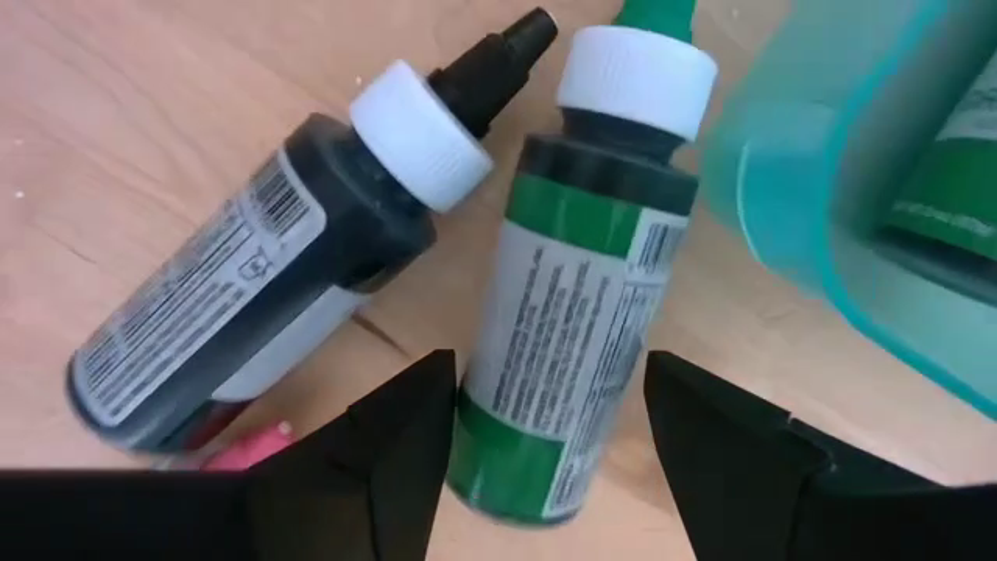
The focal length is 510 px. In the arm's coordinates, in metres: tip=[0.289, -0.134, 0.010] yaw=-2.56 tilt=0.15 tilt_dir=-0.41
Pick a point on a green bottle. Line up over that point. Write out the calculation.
Green bottle: pixel (577, 326)
Where the gripper would land: (549, 374)
Gap right in the image ≈ 0.004 m
Gap up in the image ≈ 0.017 m
Image right, in the arm's axes = (cos(yaw), sin(yaw)) = (cos(-2.56), sin(-2.56)) = (-0.836, -0.549)
Image up, in the arm's axes = (-sin(yaw), cos(yaw)) = (0.549, -0.836)
Move = gap right × image right + gap up × image up = 0.004 × (-0.836, -0.549) + 0.017 × (0.549, -0.836) = (0.006, -0.016) m
New position = tip + move = (0.289, -0.134) + (0.006, -0.016) = (0.295, -0.150) m
Distance to move = √(0.006² + (-0.016)²) = 0.017 m
Lined up already (within 0.02 m)? 0.017 < 0.02, so yes
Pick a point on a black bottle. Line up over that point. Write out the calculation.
Black bottle: pixel (267, 296)
Where the gripper would land: (549, 374)
Gap right in the image ≈ -0.054 m
Gap up in the image ≈ 0.020 m
Image right, in the arm's axes = (cos(yaw), sin(yaw)) = (cos(-2.56), sin(-2.56)) = (-0.836, -0.549)
Image up, in the arm's axes = (-sin(yaw), cos(yaw)) = (0.549, -0.836)
Move = gap right × image right + gap up × image up = -0.054 × (-0.836, -0.549) + 0.020 × (0.549, -0.836) = (0.056, 0.013) m
New position = tip + move = (0.289, -0.134) + (0.056, 0.013) = (0.345, -0.121) m
Distance to move = √(0.056² + 0.013²) = 0.057 m
Lined up already (within 0.02 m)? 0.057 ≥ 0.02, so no
